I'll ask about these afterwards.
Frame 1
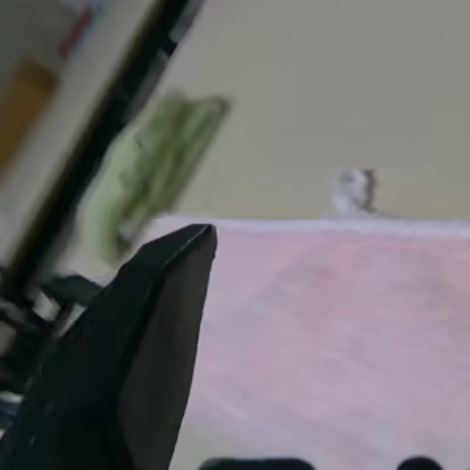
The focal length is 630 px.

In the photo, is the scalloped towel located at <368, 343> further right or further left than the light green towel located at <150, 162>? right
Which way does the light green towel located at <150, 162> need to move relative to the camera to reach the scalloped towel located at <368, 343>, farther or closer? closer
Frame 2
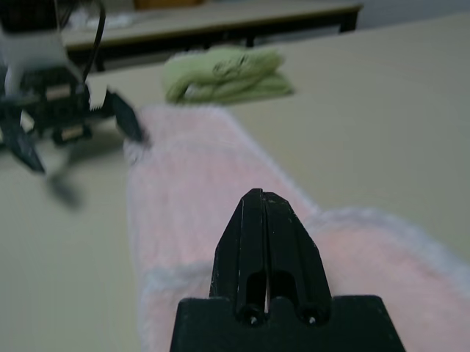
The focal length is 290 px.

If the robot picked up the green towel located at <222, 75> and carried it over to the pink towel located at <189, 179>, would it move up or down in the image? down
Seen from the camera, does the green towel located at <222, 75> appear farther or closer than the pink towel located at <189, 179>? farther
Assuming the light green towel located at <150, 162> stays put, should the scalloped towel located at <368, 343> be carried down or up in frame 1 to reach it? up
